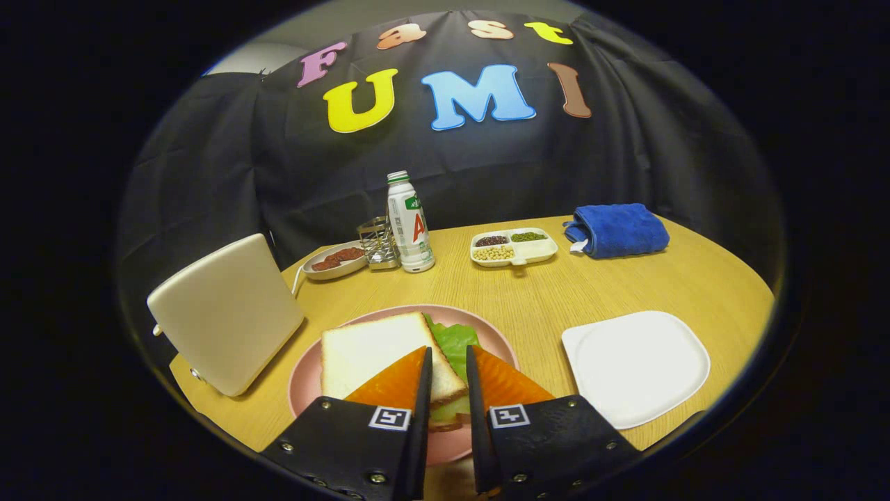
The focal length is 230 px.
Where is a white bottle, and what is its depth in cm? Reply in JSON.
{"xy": [403, 202], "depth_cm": 38.3}
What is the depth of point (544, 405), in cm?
6.4
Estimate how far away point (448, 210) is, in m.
0.745
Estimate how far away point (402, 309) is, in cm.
27.9
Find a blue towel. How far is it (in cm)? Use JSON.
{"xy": [622, 230], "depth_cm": 31.6}
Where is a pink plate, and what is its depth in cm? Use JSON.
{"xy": [307, 378], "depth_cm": 17.4}
